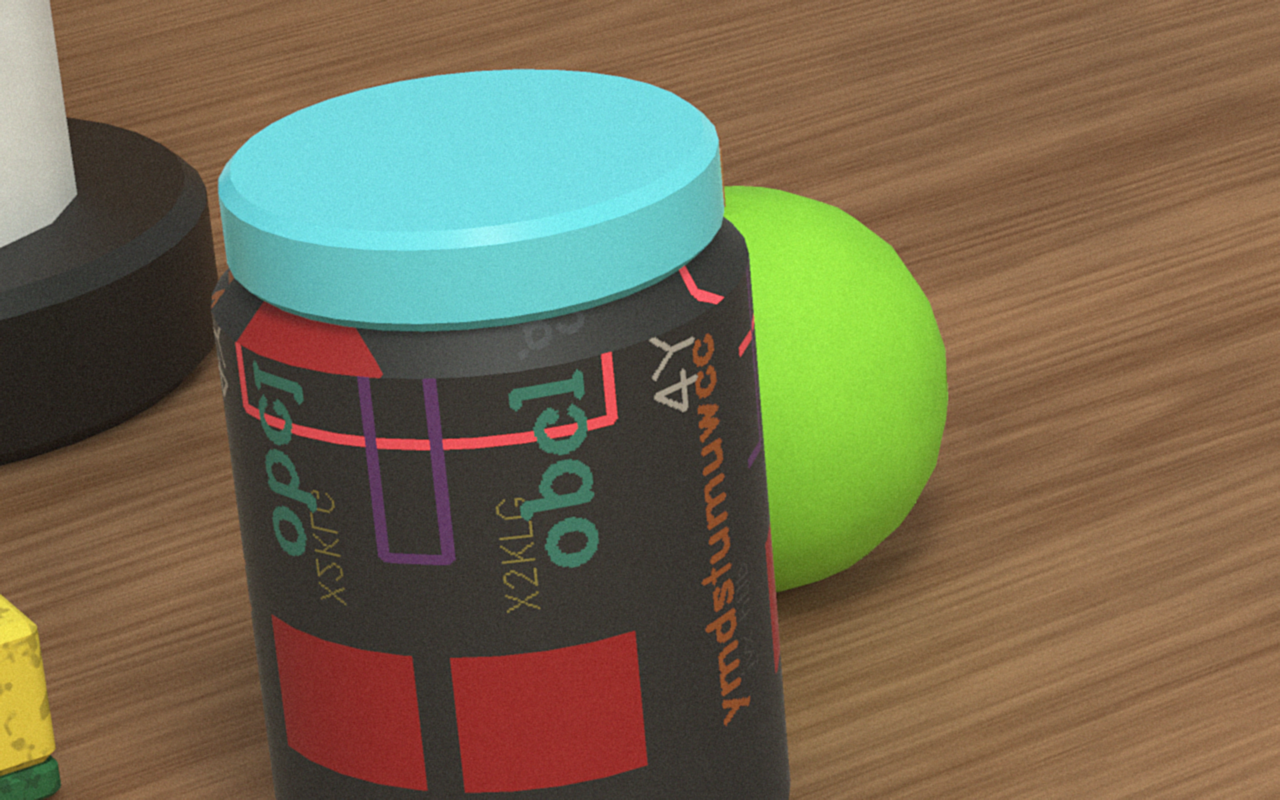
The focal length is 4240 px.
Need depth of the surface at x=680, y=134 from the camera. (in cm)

61.7

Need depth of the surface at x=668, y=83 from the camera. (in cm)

100.1

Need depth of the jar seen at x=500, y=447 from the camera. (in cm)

59.5

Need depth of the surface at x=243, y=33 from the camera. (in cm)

106.5

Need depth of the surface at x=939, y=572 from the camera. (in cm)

74.1

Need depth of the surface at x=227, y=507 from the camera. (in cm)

79.3

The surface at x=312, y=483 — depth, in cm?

60.7

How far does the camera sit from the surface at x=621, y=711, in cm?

61.5

